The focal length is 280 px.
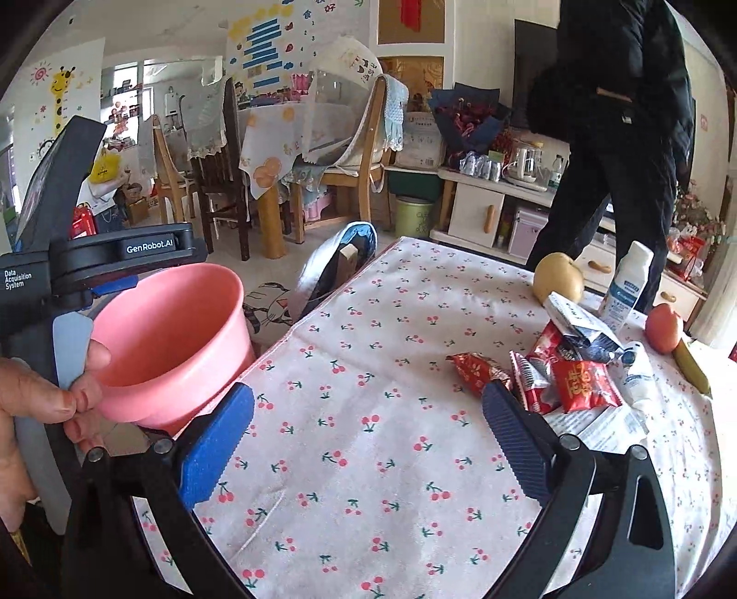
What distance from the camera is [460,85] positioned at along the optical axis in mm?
1150

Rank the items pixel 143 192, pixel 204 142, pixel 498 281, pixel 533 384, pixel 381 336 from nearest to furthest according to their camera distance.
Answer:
1. pixel 533 384
2. pixel 381 336
3. pixel 498 281
4. pixel 204 142
5. pixel 143 192

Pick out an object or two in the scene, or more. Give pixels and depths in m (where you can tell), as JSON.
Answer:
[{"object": "cherry-print tablecloth", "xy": [368, 349], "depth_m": 0.277}, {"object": "silver-blue packet", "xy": [575, 327], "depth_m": 0.223}, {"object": "white bottle", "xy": [628, 286]}, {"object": "red apple", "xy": [663, 327]}, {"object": "yellow pear", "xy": [558, 276], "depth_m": 0.316}, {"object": "small white tube", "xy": [637, 377]}]

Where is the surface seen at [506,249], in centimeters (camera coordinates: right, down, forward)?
(67.9, -28.0, 128.6)

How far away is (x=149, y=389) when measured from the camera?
0.511ft

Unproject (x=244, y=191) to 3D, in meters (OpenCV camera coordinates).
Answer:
(-0.600, -0.541, 1.180)

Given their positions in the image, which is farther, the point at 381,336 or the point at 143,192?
the point at 143,192

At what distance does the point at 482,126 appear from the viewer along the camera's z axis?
107.0 centimetres

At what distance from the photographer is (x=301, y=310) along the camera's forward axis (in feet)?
1.414

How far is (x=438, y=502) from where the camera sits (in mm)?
156

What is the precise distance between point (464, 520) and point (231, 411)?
0.166 metres

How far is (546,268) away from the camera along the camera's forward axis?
0.333 m

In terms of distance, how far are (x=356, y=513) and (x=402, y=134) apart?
1493mm

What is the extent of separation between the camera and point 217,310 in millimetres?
324

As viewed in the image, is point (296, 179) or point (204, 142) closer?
point (204, 142)

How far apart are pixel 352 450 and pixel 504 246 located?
136.4 centimetres

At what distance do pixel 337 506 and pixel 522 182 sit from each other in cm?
142.0

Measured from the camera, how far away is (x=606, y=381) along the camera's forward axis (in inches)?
7.81
